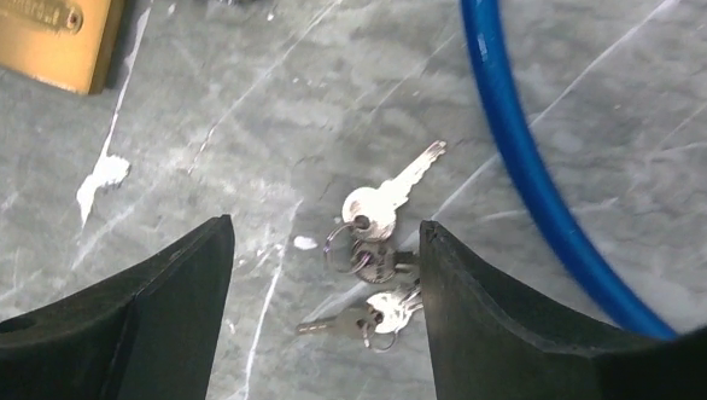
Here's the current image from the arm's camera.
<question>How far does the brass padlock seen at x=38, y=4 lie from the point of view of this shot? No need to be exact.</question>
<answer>170 millimetres</answer>
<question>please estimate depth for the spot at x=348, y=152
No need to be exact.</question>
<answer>186 millimetres</answer>
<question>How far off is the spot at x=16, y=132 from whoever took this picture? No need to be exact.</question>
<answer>200 millimetres</answer>
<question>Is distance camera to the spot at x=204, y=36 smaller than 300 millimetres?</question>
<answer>yes</answer>
